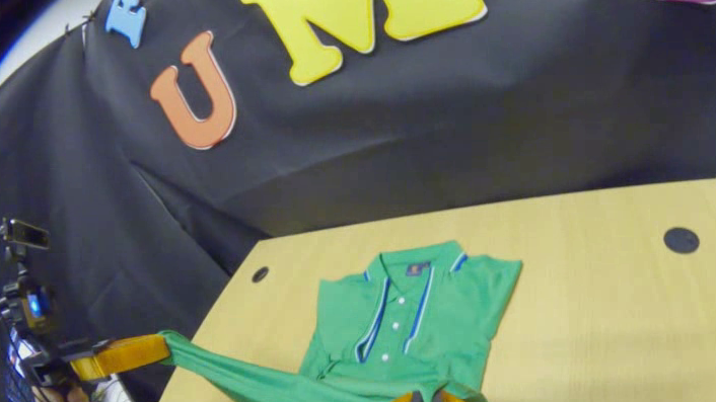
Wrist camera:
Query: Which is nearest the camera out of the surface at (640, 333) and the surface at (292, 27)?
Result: The surface at (640, 333)
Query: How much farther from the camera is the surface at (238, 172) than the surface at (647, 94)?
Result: 46.6cm
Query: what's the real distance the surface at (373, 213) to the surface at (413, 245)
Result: 15.1cm
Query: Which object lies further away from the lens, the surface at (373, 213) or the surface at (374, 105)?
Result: The surface at (373, 213)
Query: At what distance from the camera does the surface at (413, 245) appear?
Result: 57.0cm
